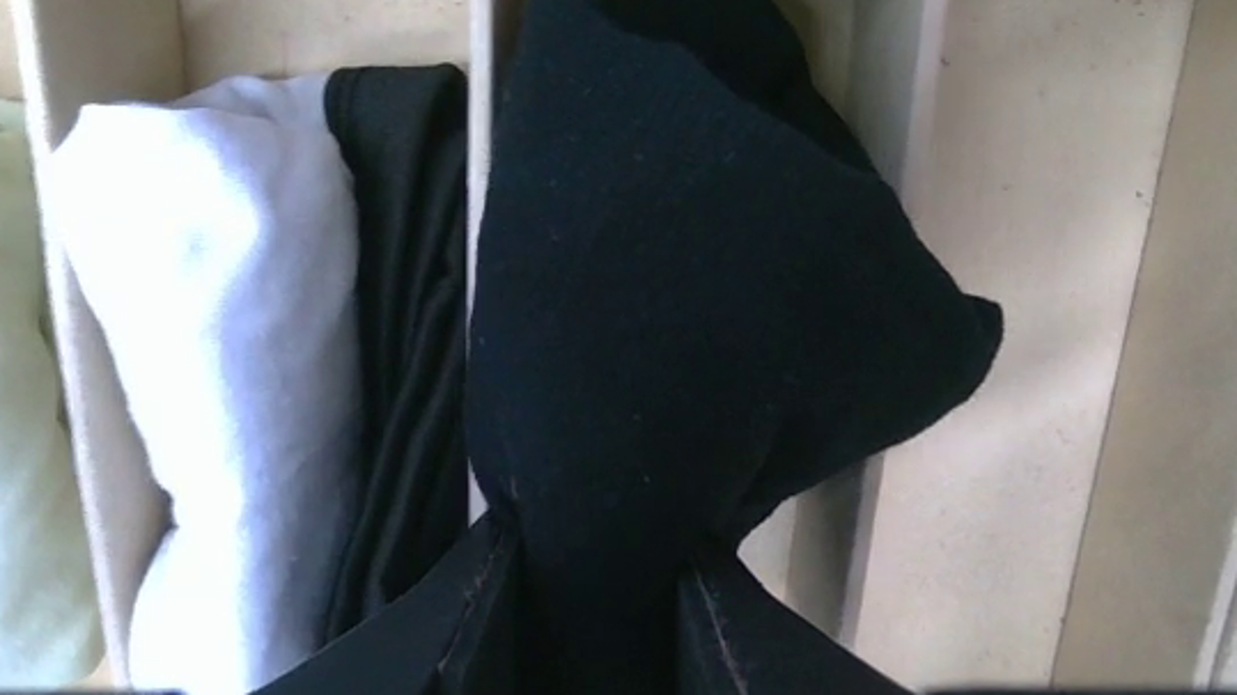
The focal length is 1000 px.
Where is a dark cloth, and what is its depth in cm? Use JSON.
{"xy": [733, 333], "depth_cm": 11.3}
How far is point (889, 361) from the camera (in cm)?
11.7
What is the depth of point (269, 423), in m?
0.14
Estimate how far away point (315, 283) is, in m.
0.14
